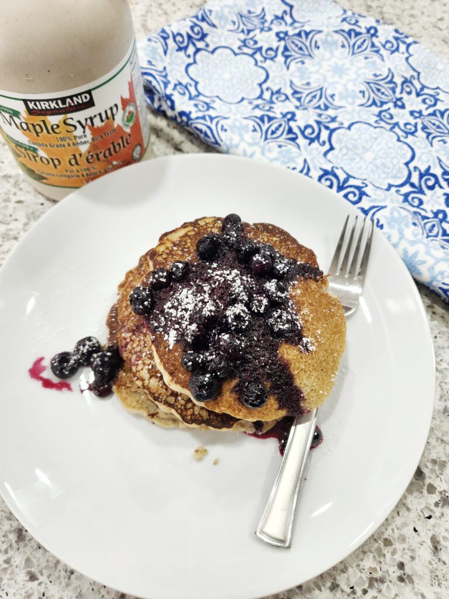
What's the physical length of the metal fork at x=306, y=426?
=> ~175 millimetres
Hey, how wide's the golden brown pancake at x=298, y=357?
=> ~124 millimetres
How far away from the viewer does the golden brown pancake at x=298, y=357 sit?
=> ~340 millimetres
